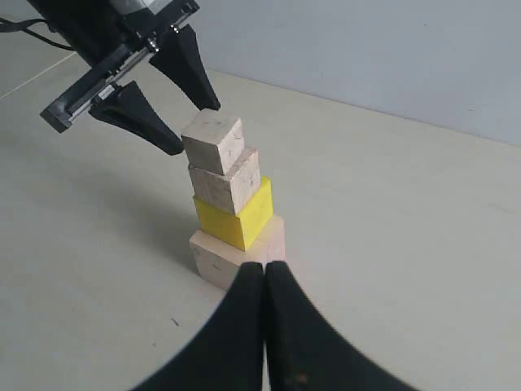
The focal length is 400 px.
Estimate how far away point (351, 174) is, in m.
0.622
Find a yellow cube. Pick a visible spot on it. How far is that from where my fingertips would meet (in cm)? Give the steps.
Where the fingertips would meet: pixel (264, 293), depth ~ 12.0 cm
Yellow cube: pixel (239, 230), depth ~ 41.2 cm
Forward = object depth - fingertip depth = 41.2 - 12.0 = 29.2 cm
Right of the fingertips ~ -2.2 cm
Down from the fingertips ~ 1.7 cm
Total distance = sqrt(forward**2 + right**2 + down**2) = sqrt(29.2**2 + (-2.2)**2 + 1.7**2) = 29.3 cm
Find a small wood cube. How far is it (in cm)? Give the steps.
Pixel: (212, 138)
Opposite edges: (183, 130), (242, 151)
Span in pixels = sqrt((242 - 183)**2 + (151 - 130)**2) = 63 px
Real span ~ 5.7 cm
Depth = focal length * real span / span in pixels = 400 * 5.7 / 63 = 36.2 cm
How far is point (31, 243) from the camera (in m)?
0.583
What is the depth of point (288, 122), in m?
0.731
